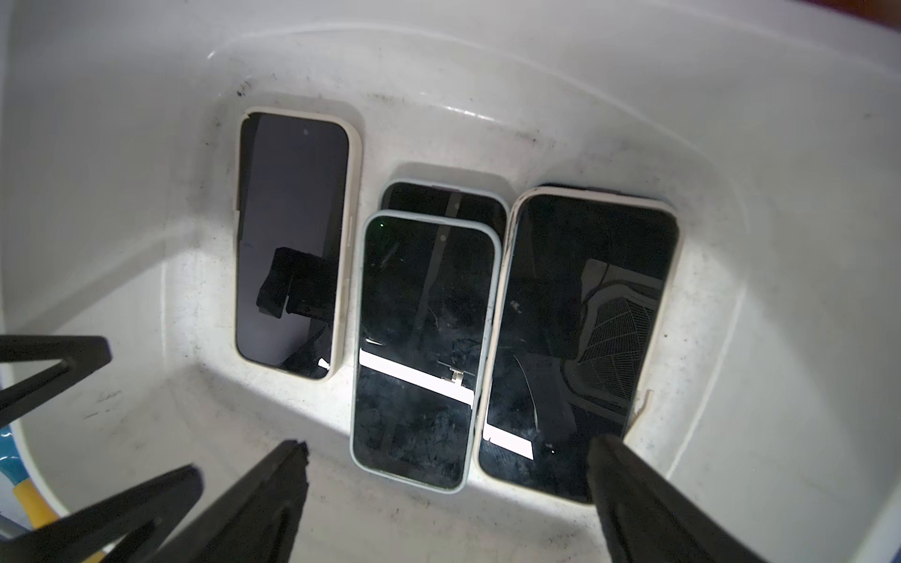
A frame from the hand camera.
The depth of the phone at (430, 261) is 17 cm.
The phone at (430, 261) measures 8 cm across.
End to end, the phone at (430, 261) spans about 15 cm.
